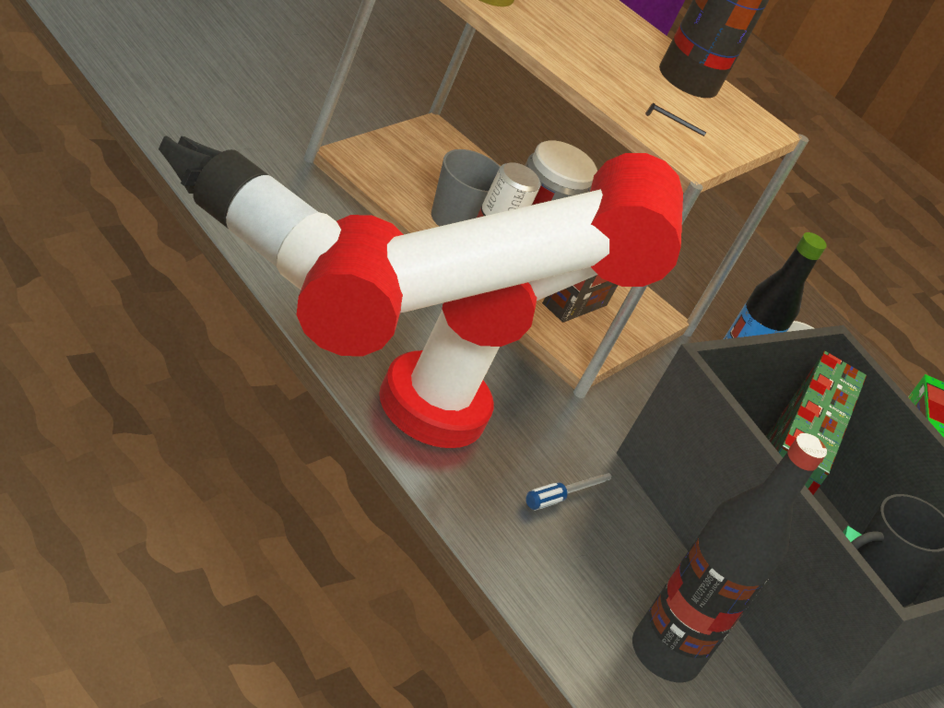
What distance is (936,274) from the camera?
147.27 inches

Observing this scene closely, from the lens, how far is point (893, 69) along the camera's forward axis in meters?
4.139

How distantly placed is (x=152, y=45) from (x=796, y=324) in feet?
2.963

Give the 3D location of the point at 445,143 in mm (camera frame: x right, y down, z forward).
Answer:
(-35, -282, 2144)

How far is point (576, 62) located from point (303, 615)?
91.7 cm

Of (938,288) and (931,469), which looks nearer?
(931,469)

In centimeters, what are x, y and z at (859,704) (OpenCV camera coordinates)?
(39.4, 35.6, 162.8)

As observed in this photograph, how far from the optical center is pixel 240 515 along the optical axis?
2.370 meters

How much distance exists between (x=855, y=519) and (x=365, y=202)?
0.703 m

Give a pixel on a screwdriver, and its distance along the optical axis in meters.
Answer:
(559,491), 1.696 meters

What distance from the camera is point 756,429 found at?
164.8cm

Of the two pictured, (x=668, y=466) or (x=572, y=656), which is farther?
(x=668, y=466)

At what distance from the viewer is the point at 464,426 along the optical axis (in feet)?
5.567

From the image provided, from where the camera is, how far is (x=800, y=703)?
162.1cm

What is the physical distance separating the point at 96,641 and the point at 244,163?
2.774 ft

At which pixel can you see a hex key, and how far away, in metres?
(674, 118), 1.775 metres

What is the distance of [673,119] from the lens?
5.827ft

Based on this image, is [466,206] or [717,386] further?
[466,206]

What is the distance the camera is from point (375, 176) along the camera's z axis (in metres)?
2.022
